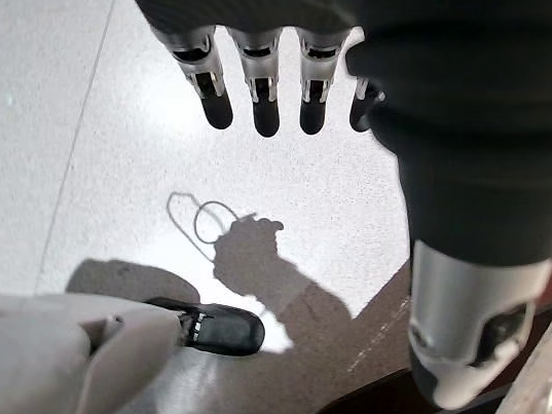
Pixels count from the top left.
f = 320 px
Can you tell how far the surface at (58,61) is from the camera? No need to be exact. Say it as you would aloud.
twenty-two inches
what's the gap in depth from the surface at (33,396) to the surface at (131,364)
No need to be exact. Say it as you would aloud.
three inches
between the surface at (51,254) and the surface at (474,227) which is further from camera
the surface at (51,254)
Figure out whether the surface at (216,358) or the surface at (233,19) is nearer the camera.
the surface at (233,19)
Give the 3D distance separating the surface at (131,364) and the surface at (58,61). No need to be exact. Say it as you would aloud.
twenty-one inches
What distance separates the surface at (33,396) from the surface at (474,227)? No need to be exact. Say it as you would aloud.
nine inches
